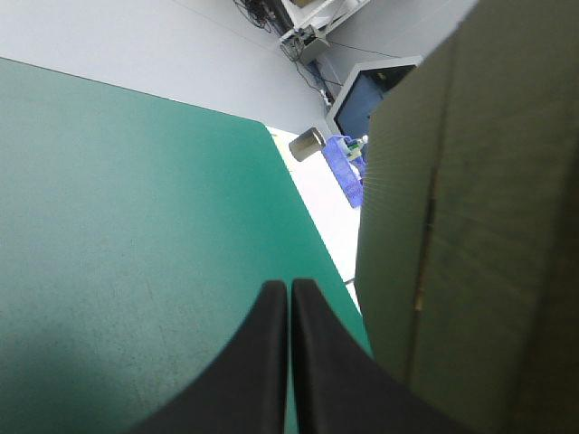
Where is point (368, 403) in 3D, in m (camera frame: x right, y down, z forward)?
(0.012, 0.030, 0.065)

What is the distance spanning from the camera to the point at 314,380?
7.3 centimetres

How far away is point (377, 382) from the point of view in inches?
2.82

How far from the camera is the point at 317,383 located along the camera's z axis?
0.071 meters

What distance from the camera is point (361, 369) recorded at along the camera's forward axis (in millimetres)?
76

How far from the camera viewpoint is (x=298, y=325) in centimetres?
9.5

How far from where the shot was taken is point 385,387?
0.070m

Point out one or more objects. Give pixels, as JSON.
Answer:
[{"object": "box wall", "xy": [470, 226]}]

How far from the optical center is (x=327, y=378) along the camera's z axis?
0.072 m

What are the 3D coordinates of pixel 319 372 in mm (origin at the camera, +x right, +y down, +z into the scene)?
(6, 30, 75)

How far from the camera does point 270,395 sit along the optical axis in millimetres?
68
